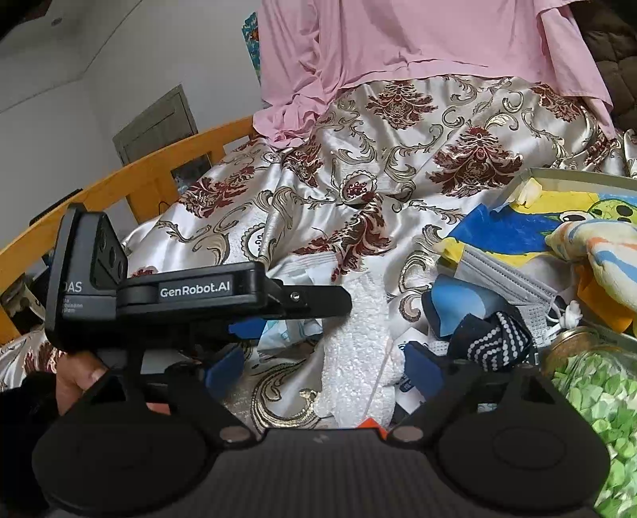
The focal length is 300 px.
[request] What's farther from the viewpoint: the spot at <442, 134> or the spot at <286, 236>?
[reply] the spot at <442, 134>
[request] Which of the spot at <116, 120> or the spot at <208, 263> is the shorter distance from the camera?
[reply] the spot at <208, 263>
[request] Distance of the spot at <180, 134> from the lens (centimetres)? A rough figure will do.
[reply] approximately 137 centimetres
